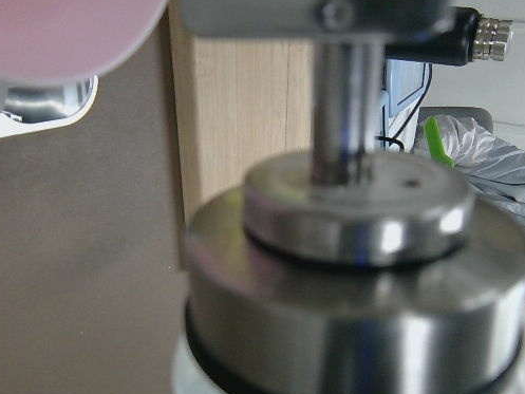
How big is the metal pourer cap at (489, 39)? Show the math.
Physical span ≈ 4.2 cm
Endpoints: (475, 38), (511, 42)
Span in pixels = √((511 - 475)² + (42 - 38)²) = 36 px
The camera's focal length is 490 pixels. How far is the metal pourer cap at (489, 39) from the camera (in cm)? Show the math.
Distance from the camera = focal length · physical span / span in pixels = 490 · 4.2 / 36 = 57.2 cm
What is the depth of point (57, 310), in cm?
25.8
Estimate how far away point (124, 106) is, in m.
0.262
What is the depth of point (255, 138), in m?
0.353
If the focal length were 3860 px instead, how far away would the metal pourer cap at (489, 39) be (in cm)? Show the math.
Distance from the camera = focal length · physical span / span in pixels = 3860 · 4.2 / 36 = 450.3 cm
